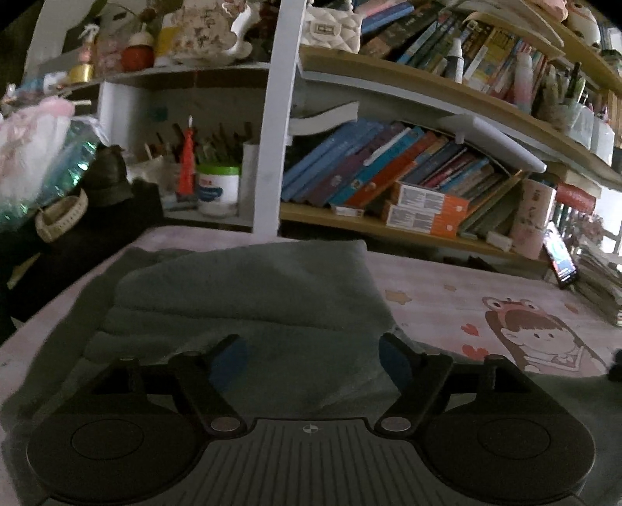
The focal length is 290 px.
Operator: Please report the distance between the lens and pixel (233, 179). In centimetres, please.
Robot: ~51.1 cm
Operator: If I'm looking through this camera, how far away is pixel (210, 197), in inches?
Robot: ~20.2 in
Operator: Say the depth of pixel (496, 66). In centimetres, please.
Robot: ~40.2 cm
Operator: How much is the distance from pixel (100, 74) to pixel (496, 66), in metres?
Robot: ~0.858 m
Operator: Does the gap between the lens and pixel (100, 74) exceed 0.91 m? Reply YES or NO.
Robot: NO
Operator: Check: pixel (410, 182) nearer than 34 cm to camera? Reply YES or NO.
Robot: NO
